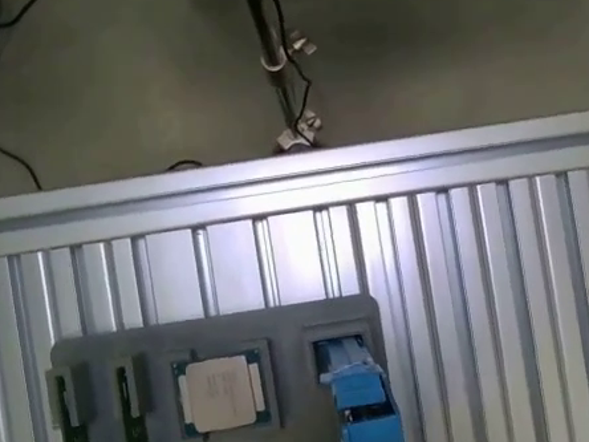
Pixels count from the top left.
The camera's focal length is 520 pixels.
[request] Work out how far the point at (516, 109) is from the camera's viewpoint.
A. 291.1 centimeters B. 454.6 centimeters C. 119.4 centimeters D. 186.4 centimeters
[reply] C.
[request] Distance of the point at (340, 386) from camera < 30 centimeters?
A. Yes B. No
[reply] A.
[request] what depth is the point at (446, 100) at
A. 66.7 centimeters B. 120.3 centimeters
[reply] B.
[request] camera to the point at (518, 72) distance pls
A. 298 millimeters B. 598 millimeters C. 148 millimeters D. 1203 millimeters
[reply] D.
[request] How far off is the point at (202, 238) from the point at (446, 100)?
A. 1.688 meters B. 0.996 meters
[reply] B.
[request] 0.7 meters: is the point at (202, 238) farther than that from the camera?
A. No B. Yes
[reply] A.
